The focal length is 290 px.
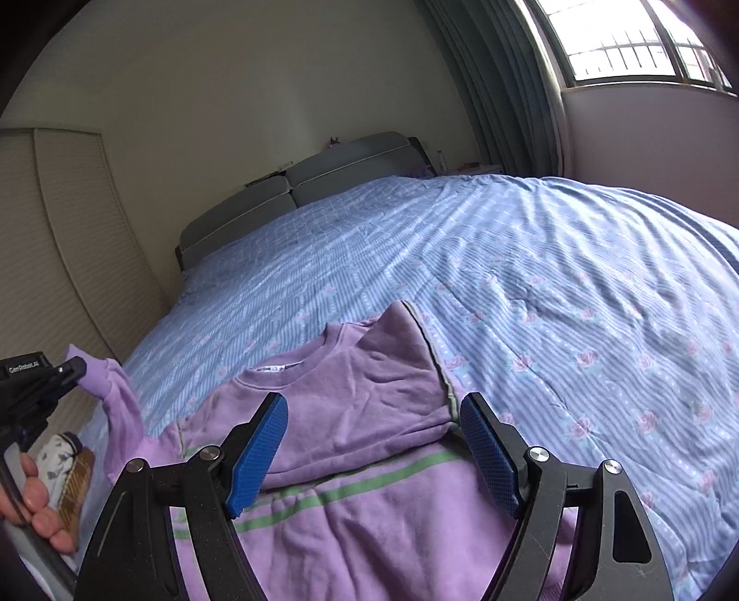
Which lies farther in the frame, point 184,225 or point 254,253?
point 184,225

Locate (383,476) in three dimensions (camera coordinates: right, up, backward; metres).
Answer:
(0.007, -0.116, -0.187)

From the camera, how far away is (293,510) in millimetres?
185

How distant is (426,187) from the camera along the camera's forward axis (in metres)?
1.254

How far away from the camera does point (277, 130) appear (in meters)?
1.699

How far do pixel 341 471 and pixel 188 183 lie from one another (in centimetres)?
234.9

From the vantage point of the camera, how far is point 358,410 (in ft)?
0.789

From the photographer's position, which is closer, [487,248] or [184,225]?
[487,248]

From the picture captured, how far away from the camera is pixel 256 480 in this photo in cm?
7.6

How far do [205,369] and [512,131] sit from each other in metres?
2.118

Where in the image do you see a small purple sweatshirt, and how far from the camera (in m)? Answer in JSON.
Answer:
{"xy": [370, 407], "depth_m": 0.239}

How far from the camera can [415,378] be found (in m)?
0.245

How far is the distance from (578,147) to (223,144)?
7.880ft

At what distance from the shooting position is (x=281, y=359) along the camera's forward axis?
1.124ft

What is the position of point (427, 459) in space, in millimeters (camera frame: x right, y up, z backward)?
(38, -103, -187)

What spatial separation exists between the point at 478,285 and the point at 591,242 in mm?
212

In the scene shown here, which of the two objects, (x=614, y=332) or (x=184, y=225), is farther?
(x=184, y=225)

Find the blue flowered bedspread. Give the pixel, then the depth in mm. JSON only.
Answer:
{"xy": [554, 287], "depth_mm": 298}

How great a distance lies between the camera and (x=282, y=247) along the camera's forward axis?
3.628 ft
